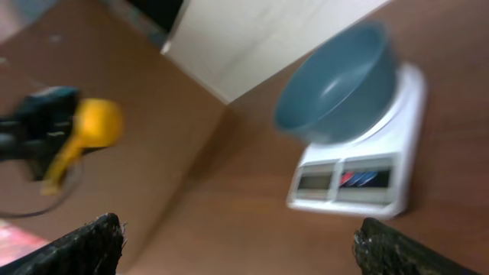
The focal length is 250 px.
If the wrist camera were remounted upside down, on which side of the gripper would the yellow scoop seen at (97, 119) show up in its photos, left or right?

right

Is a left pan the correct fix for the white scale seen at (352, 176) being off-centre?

no

